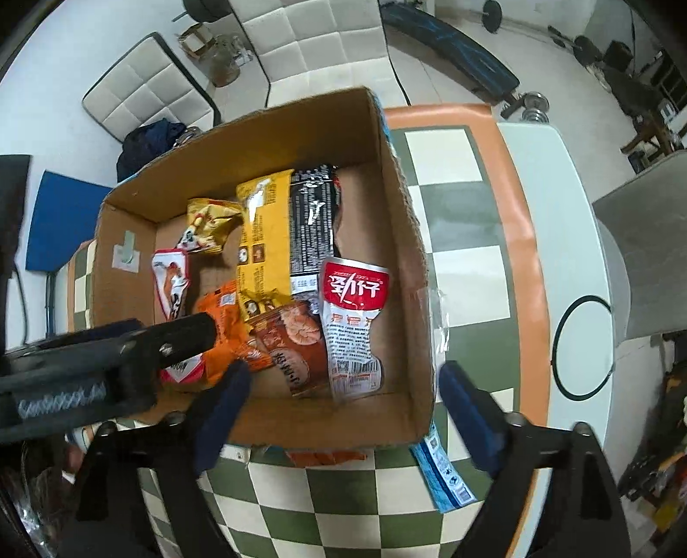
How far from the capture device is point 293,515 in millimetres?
243

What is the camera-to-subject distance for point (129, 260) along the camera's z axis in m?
0.270

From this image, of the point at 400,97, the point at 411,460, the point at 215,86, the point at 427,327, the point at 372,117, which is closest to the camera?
the point at 427,327

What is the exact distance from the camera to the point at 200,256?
298 mm

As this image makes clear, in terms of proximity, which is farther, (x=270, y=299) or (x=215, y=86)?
(x=215, y=86)

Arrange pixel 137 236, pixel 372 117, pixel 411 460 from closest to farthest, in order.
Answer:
1. pixel 372 117
2. pixel 411 460
3. pixel 137 236

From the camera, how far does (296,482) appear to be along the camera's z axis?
250mm

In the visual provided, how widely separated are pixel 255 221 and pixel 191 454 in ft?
0.708

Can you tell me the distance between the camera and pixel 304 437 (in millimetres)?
155

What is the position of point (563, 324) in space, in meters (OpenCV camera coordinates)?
(0.245, 0.048, 0.221)

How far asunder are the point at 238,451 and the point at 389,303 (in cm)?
25.8

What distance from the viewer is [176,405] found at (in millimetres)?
220

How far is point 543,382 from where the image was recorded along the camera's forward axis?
21.6cm

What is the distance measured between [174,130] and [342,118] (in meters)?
0.885

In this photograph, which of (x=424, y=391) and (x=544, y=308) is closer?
(x=424, y=391)

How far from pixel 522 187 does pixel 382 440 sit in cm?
28.8

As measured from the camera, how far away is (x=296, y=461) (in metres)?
0.236

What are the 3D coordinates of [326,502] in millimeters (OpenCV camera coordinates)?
(-21, 268, 240)

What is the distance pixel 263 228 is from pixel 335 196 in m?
0.072

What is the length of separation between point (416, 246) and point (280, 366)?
0.169 meters

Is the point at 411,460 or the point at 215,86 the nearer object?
the point at 411,460

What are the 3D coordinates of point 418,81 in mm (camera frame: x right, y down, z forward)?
(386, -1034, 1080)

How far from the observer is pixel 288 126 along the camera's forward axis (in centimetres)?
20.5
